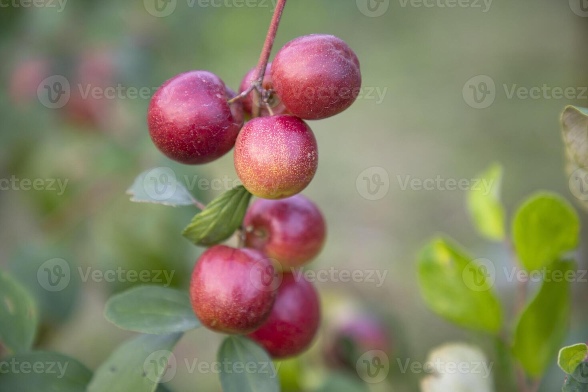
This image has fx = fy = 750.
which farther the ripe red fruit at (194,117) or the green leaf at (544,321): green leaf
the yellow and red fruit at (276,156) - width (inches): 1.1
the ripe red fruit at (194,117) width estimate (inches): 1.2
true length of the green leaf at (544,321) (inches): 1.8
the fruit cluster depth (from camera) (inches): 9.2
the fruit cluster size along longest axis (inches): 3.8
